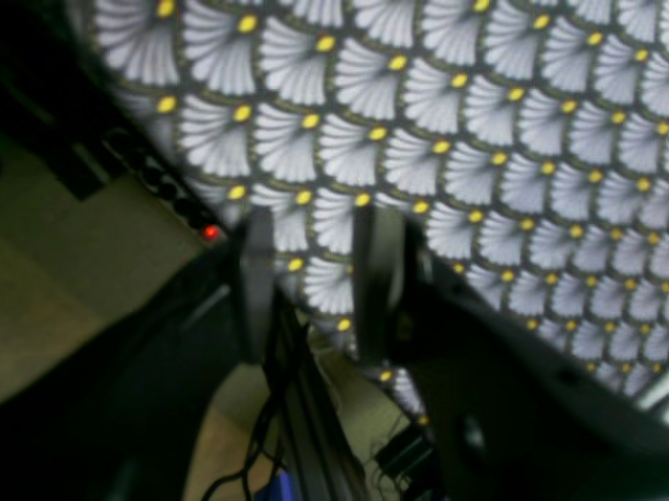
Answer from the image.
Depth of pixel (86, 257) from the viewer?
Approx. 83.8 cm.
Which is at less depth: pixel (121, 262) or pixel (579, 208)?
Pixel (579, 208).
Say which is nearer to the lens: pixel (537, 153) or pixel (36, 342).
Pixel (537, 153).
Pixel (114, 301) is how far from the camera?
Approx. 88.3 cm.
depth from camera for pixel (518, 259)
Approx. 19.3 cm.
